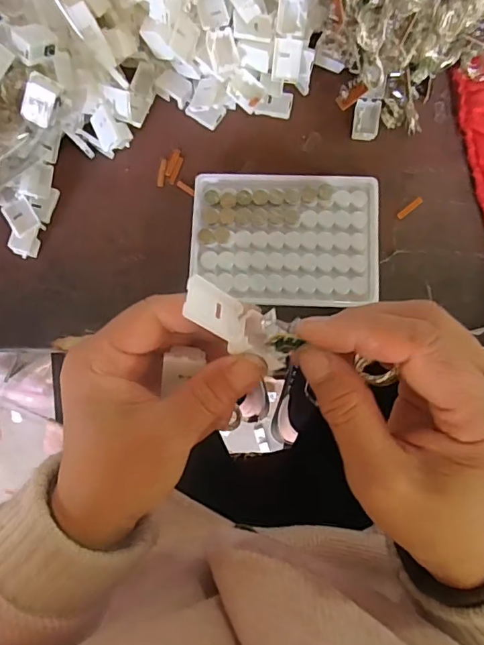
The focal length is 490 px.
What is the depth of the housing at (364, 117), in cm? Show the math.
Endpoints: (369, 99), (363, 141)
True size ≈ 3.1 cm
Size in pixels = sqrt((369 - 363)^2 + (141 - 99)^2) = 42 px
Distance from the camera = focal length * true size / size in pixels = 490 * 3.1 / 42 = 36.2 cm
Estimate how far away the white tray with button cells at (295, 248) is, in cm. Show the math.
Endpoints: (190, 240), (378, 240)
True size ≈ 13.4 cm
Size in pixels = 378 - 190 = 188 px
Distance from the camera = focal length * true size / size in pixels = 490 * 13.4 / 188 = 34.9 cm
